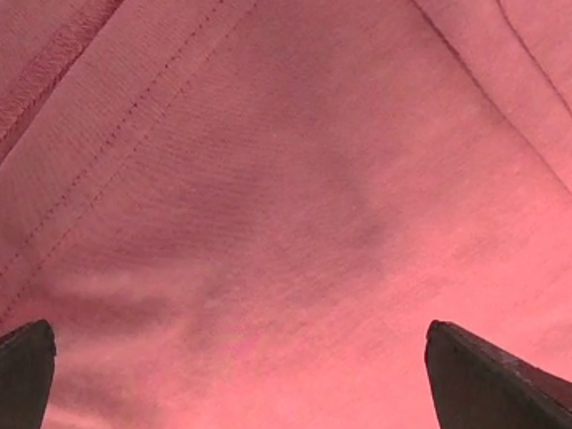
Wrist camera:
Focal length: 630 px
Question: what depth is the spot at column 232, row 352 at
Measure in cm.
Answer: 17.1

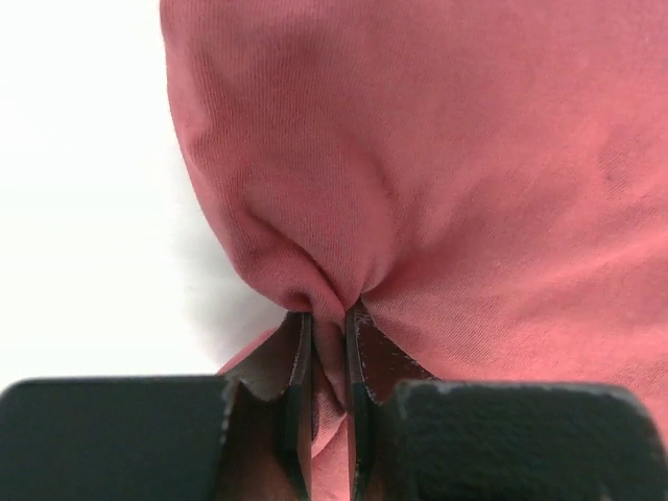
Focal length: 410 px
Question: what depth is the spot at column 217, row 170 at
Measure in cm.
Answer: 11.0

